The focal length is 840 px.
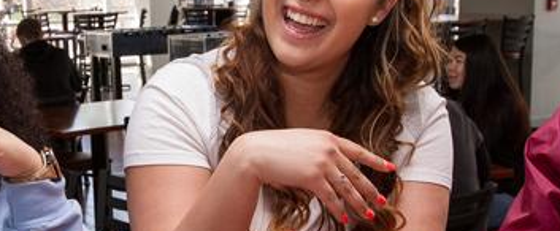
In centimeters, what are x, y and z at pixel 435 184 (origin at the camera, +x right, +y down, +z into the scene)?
(30, 13, 169)

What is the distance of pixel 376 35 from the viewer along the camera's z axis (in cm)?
188

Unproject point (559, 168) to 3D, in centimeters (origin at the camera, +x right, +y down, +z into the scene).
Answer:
(51, 10, 164)

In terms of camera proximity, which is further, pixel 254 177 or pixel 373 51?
pixel 373 51

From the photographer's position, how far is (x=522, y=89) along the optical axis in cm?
895

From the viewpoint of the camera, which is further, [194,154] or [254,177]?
[194,154]

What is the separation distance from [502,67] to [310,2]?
2.27m

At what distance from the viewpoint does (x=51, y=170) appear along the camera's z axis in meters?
1.38

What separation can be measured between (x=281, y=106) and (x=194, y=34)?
594 cm

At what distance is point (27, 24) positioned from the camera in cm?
598

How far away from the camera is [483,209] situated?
8.59 ft

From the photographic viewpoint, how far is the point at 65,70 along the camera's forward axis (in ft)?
17.3

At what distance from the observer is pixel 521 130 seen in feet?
12.3

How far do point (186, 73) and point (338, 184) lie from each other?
563 millimetres

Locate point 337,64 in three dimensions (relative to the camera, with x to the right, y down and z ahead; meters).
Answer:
(0.12, -0.11, 1.83)

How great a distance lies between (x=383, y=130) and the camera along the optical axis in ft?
5.70

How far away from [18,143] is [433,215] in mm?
810

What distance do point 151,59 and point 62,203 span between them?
957cm

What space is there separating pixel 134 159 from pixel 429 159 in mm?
583

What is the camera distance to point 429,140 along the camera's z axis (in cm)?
174
